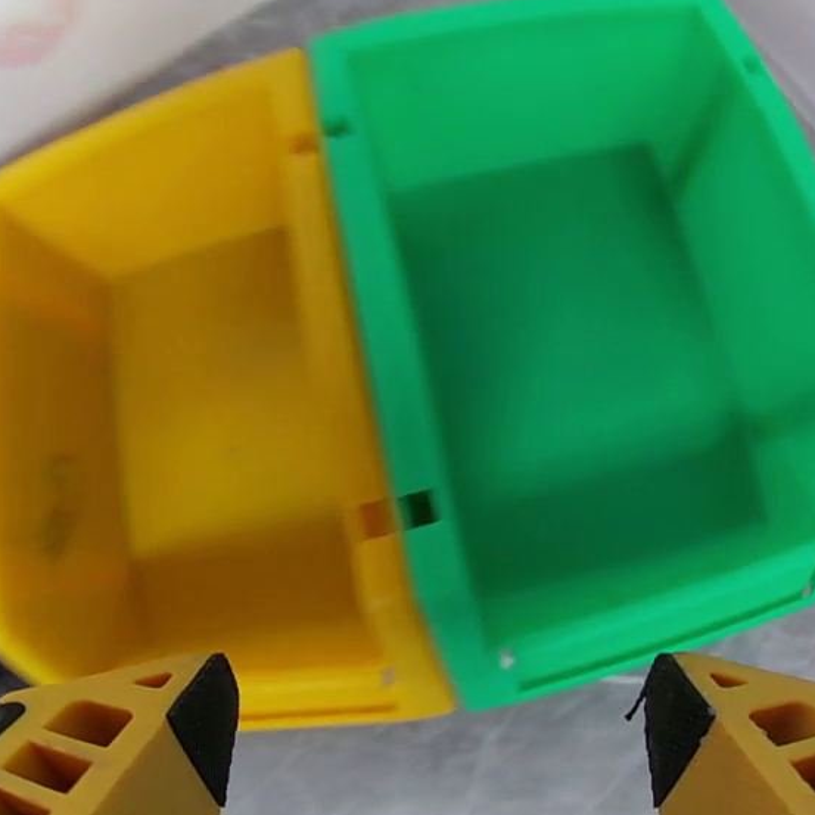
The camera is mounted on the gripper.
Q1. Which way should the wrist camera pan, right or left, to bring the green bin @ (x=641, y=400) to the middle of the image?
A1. right

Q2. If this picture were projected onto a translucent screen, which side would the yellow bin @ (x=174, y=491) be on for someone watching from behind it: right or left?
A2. right

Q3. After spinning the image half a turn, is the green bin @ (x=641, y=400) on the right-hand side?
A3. no

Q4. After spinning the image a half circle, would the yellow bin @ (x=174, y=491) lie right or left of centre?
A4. right

